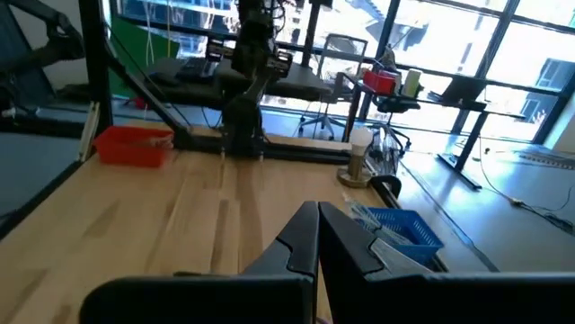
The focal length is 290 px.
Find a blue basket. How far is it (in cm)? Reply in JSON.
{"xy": [402, 220], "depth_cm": 62.7}
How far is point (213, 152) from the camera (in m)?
0.83
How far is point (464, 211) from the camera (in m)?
2.58
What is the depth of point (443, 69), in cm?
383.6
